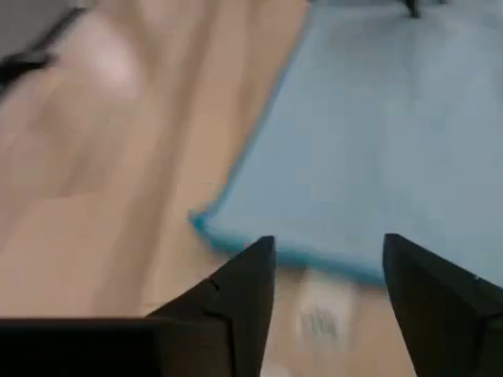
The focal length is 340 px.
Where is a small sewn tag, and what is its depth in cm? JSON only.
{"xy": [328, 292], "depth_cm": 16.4}
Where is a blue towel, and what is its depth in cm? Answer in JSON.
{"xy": [405, 146], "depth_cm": 22.6}
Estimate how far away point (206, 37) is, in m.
0.362
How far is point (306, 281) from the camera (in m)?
0.169
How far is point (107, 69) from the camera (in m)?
0.331
